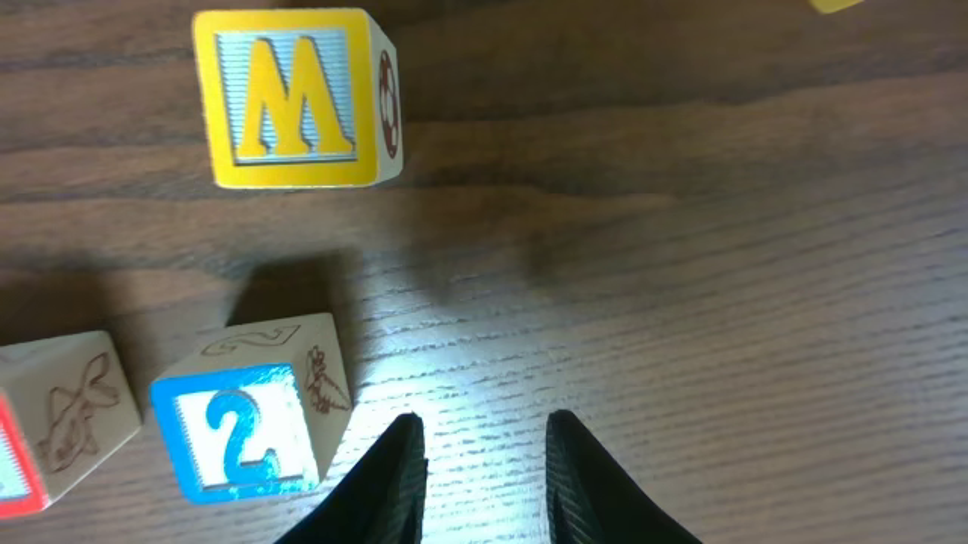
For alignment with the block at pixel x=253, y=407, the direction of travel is left.
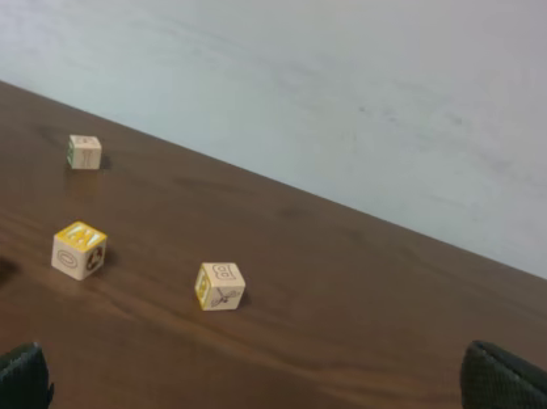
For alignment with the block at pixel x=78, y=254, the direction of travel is left.
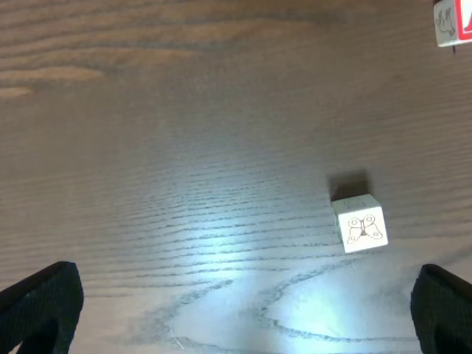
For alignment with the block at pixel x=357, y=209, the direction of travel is right.
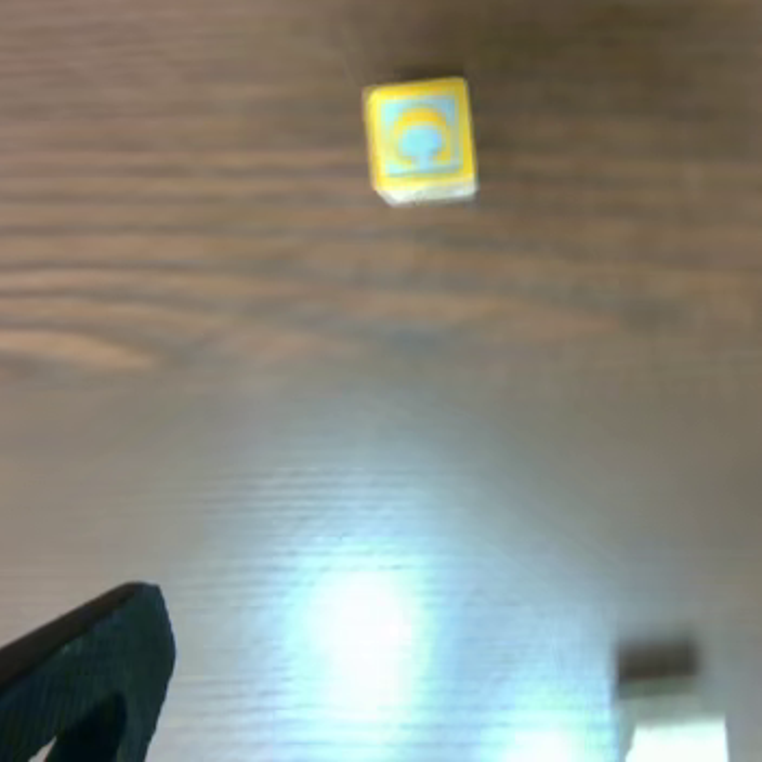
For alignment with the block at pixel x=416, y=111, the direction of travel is left.
